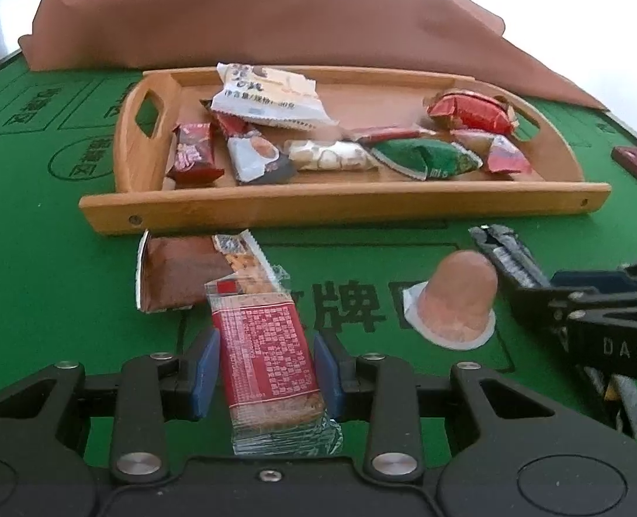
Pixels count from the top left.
### Along the viewing direction, how far away is the spot at (471, 441)?
1. 11 centimetres
2. 8 centimetres
2.

### What's the depth to the spot at (616, 59)?
1. 204 centimetres
2. 99 centimetres
2.

### Between the spot at (286, 367) and the spot at (144, 14), how much farther out is the latter?
1. 13 centimetres
2. 20 centimetres
3. 33 centimetres
3.

### Give the 3D distance separating the spot at (355, 189) and the spot at (471, 441).
1. 20 centimetres
2. 12 centimetres
3. 31 centimetres
1.

### Say the depth of the spot at (144, 23).
1. 48 centimetres
2. 32 centimetres
1.

### I'd like the distance from the camera to the spot at (62, 55).
1. 131 centimetres
2. 31 centimetres
3. 50 centimetres
4. 81 centimetres
3.

### What's the depth to the spot at (355, 189)?
1. 41 centimetres
2. 16 centimetres
3. 26 centimetres
3.

